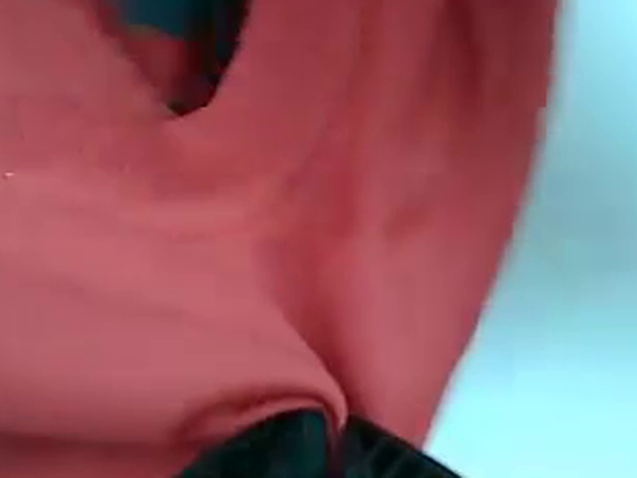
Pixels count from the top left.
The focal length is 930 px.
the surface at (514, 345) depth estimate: 0.225 m
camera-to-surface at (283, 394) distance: 0.136 m
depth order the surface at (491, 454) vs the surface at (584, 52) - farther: the surface at (491, 454)
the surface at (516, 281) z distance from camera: 0.219 m
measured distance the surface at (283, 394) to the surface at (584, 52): 0.109 m
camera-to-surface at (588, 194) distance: 0.210 m
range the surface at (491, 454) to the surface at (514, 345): 0.032 m
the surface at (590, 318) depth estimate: 0.221 m
